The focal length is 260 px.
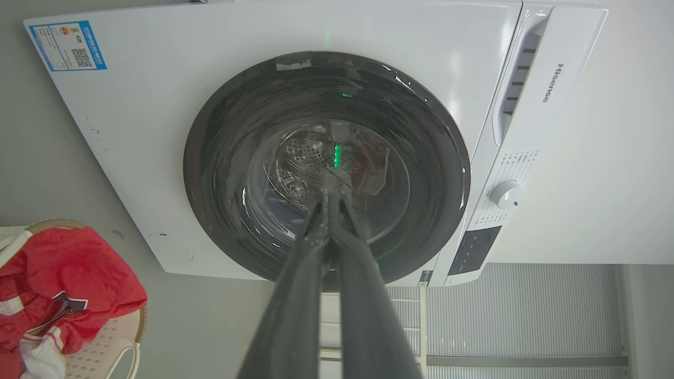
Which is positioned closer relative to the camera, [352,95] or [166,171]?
[352,95]

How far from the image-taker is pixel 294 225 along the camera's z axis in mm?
568

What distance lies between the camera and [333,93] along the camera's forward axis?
362 mm

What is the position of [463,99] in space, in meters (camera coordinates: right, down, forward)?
(0.187, -0.121, 0.378)

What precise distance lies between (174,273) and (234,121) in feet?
1.949

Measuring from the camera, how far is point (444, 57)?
344 millimetres

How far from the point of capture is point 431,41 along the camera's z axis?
33.6 centimetres

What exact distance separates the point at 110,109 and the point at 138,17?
178mm

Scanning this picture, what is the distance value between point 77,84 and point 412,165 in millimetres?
586

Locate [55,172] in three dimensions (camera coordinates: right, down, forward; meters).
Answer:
(-0.503, -0.014, 0.437)

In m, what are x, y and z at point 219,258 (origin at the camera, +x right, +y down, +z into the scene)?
(-0.288, 0.192, 0.635)

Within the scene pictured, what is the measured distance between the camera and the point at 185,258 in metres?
0.652

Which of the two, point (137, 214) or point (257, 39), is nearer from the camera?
point (257, 39)

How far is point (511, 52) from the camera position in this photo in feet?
1.162

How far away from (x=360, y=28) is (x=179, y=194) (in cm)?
46.6

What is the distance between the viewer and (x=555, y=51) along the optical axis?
357 mm

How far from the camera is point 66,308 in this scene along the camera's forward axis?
1.288ft

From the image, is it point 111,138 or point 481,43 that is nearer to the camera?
point 481,43

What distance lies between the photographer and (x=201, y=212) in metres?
0.487

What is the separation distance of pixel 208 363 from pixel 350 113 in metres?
1.013

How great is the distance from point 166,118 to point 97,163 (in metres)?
0.230
